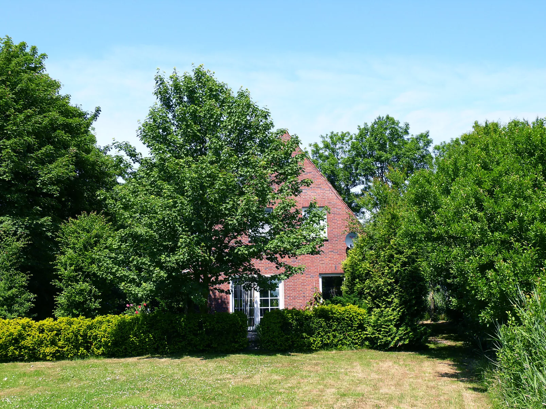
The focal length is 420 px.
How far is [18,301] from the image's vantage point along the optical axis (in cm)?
1534

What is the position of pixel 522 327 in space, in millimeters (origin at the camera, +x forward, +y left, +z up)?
(7387, -4420, -2184)

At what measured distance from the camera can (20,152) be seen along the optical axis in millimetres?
19266

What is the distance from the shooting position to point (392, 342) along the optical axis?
1415cm

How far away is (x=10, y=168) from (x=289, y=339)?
14.0 m

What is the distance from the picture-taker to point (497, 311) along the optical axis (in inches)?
345

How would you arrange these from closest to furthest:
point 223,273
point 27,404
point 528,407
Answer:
point 528,407, point 27,404, point 223,273

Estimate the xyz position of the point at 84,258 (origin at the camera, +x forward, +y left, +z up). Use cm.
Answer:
(1564, 705, -203)

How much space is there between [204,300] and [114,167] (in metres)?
6.48

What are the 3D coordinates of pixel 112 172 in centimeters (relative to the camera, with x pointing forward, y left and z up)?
(1856, 716, 142)

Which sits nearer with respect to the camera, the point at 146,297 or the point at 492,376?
the point at 492,376

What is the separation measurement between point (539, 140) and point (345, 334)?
893 cm

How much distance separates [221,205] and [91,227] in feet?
21.9

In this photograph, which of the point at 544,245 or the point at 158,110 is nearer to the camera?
the point at 544,245

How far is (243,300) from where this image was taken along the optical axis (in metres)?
19.0

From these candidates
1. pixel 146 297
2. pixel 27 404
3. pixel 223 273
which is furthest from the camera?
pixel 223 273

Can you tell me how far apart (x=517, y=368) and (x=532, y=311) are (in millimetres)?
999

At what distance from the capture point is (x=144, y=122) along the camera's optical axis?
15281 millimetres

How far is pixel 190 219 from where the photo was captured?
13.0 m

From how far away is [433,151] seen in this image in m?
35.3

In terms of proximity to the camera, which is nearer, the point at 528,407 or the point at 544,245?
the point at 528,407

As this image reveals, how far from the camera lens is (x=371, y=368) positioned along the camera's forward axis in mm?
11492

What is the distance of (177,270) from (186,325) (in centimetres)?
243
